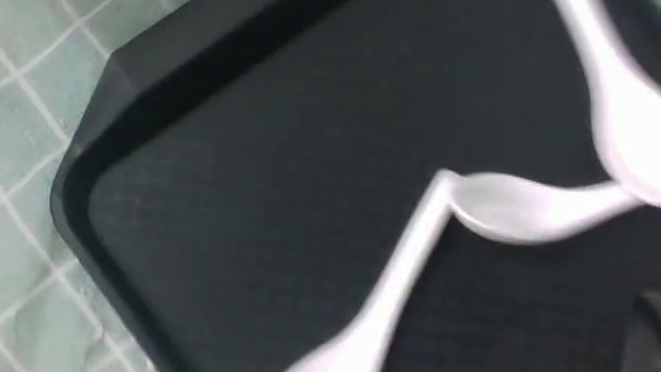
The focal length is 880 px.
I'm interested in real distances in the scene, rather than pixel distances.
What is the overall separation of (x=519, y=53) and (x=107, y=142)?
0.206 m

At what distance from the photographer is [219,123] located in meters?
0.429

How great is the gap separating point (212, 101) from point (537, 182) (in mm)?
163

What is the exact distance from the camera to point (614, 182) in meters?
0.426

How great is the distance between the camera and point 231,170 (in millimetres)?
427

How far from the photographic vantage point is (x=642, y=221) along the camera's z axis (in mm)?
427

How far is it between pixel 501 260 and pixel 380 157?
0.248 feet

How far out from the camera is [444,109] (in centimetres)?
43.1

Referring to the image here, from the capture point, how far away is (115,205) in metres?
0.426

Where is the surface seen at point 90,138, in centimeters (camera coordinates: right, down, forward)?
(-11.4, -2.3, 41.8)

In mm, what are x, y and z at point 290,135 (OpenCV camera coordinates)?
(-20, -25, 429)

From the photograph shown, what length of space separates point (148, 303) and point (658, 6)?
0.953 feet

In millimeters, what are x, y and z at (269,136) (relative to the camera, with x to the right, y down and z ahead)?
(-30, -24, 429)

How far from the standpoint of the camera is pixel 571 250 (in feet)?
1.396

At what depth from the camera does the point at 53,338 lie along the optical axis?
420 millimetres

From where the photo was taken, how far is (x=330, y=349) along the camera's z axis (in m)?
0.419

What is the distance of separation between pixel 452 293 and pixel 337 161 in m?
0.084
